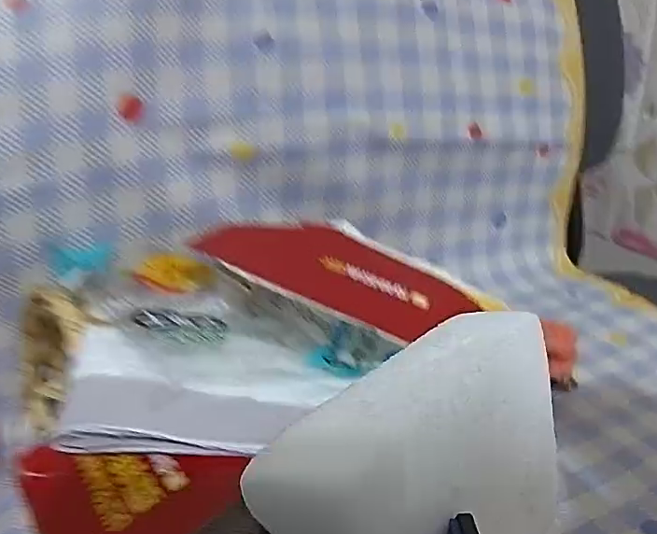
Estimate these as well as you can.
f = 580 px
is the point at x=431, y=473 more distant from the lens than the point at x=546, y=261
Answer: Nope.
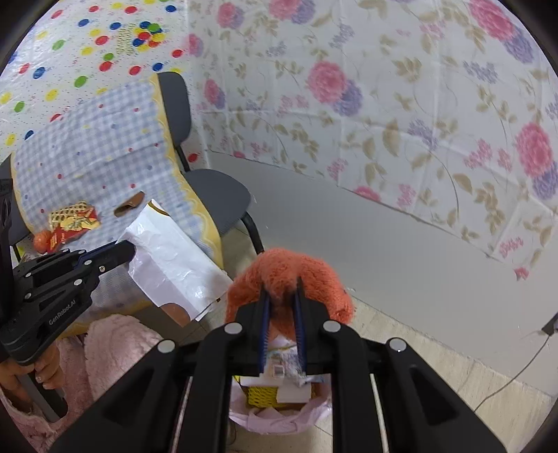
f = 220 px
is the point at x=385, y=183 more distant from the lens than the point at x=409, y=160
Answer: Yep.
